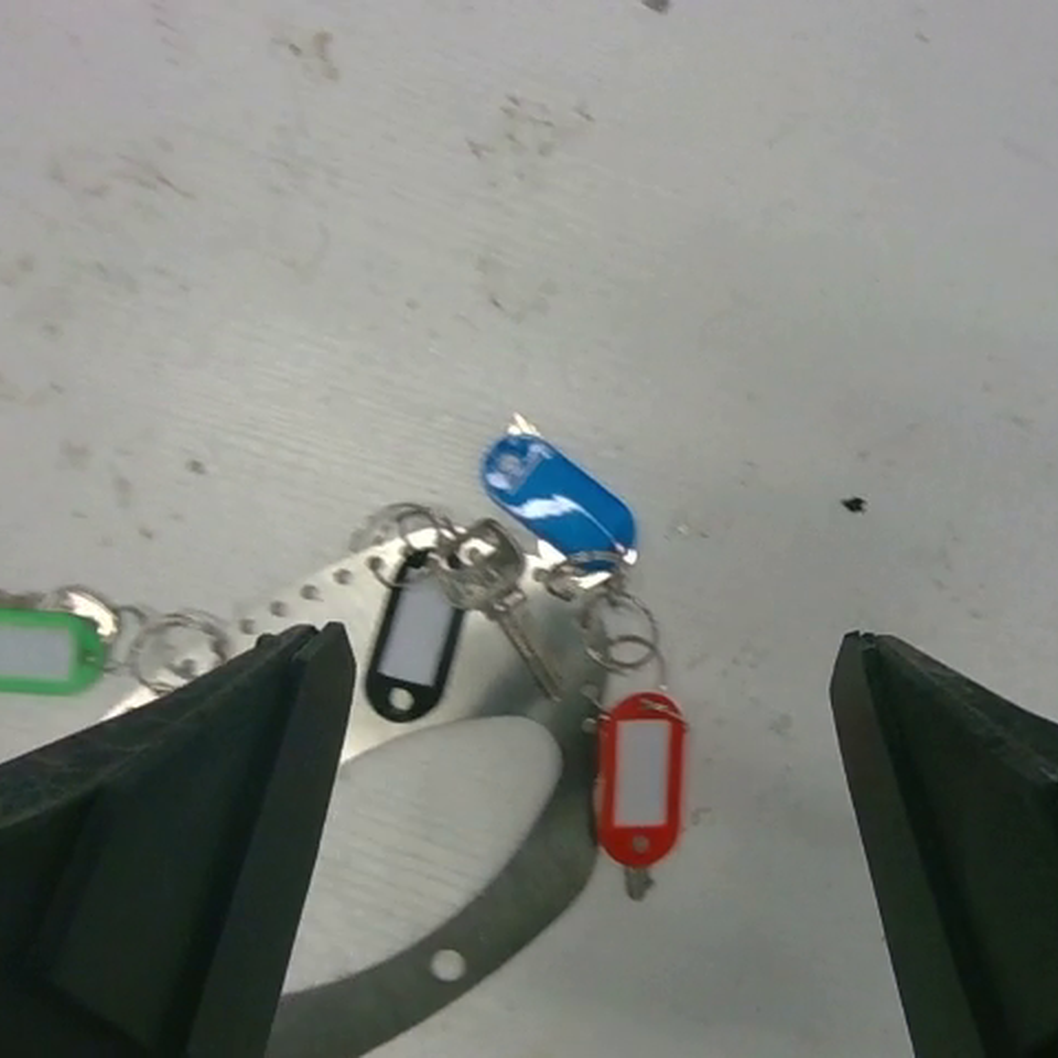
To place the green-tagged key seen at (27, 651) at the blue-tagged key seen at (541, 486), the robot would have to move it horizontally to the right in the image.
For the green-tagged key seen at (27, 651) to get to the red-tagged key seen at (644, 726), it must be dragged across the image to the right.
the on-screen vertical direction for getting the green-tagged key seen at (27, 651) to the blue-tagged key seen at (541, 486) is up
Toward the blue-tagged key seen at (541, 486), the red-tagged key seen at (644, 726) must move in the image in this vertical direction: up.
